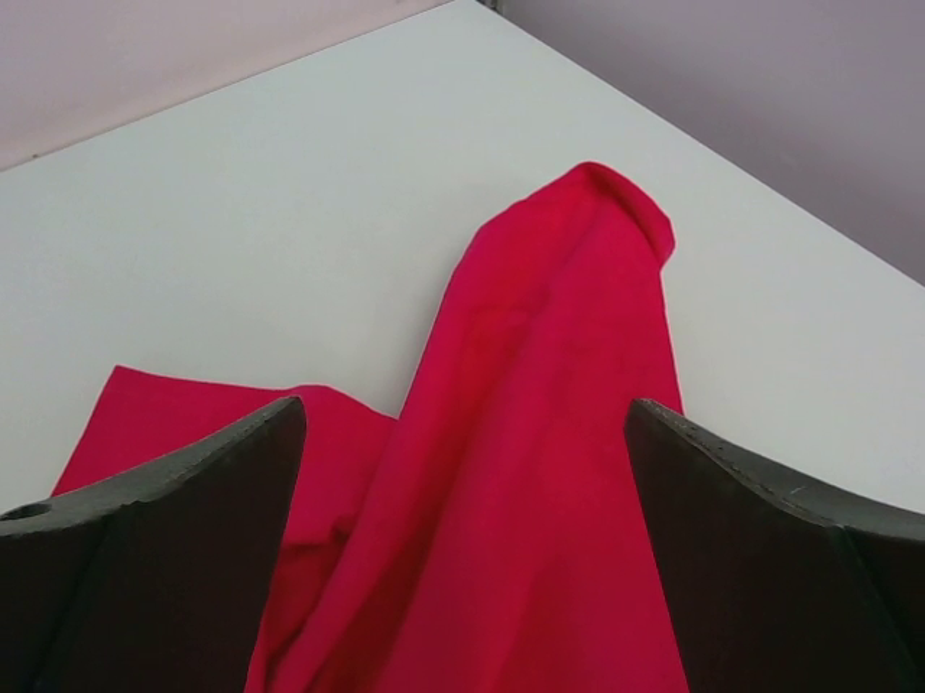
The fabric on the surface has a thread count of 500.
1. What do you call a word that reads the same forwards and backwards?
A word that reads the same both ways is called a palindrome.
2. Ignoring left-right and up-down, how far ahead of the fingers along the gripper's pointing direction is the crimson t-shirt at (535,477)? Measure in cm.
4.7
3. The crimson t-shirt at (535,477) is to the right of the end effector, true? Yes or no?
Yes.
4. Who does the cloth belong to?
Can't tell from the photo.
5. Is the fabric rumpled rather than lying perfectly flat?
Yes, it's rumpled.
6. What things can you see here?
Red cloth, white surface, two dark gripper fingers, pale walls.
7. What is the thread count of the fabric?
The fabric's thread count is 500.
